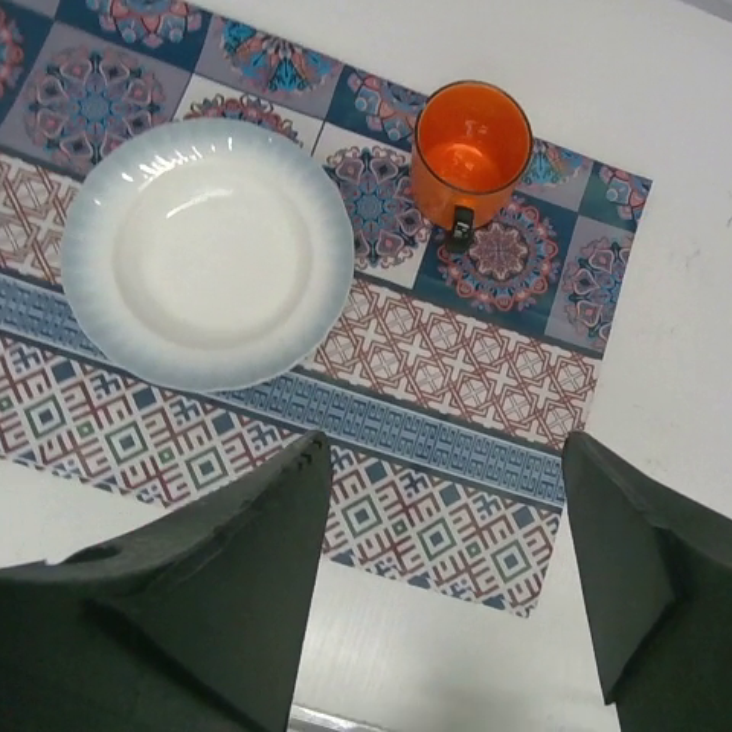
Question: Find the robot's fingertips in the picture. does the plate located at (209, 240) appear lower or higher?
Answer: In the picture, the plate located at (209, 240) appears higher than the robot's fingertips.

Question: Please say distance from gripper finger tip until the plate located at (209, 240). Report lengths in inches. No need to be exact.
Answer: It's 15 in.

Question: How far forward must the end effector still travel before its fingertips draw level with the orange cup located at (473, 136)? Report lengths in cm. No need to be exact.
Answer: Something like 38 cm.

